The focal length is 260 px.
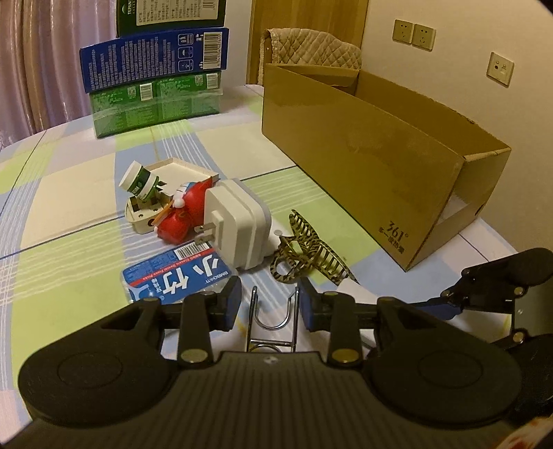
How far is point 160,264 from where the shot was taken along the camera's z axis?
18.4 cm

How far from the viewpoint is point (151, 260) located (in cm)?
18.6

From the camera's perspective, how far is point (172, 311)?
95 mm

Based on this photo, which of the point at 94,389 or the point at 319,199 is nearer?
the point at 94,389

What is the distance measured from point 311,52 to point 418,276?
0.743m

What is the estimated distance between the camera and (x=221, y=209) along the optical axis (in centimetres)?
19.7

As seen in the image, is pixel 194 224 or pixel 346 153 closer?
pixel 194 224

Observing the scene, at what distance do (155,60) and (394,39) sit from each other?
835 millimetres

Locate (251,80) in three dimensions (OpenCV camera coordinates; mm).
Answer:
(-60, -431, 715)

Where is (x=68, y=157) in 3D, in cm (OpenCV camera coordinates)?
(-36.6, -11.3, 35.1)

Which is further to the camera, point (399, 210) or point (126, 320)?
point (399, 210)

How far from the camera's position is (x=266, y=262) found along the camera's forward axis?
23.4 centimetres

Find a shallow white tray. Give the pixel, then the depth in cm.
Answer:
[176,172], 32.8 cm

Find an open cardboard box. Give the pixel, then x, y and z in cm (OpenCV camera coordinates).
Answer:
(380, 165), at (10.4, -5.1, 22.7)

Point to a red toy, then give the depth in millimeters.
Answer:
[181,216], 226 millimeters

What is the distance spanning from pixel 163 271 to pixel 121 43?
1.334 ft

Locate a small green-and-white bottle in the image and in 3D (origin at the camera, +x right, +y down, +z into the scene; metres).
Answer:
(138, 181), at (-0.128, -0.037, 0.226)

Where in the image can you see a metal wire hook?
[273, 316]

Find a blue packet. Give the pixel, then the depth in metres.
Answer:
(176, 276), 0.176 metres

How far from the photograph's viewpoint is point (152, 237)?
245 millimetres

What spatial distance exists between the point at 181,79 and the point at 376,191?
40.5 centimetres

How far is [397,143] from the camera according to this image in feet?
0.651

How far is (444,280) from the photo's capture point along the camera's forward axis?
0.227 m
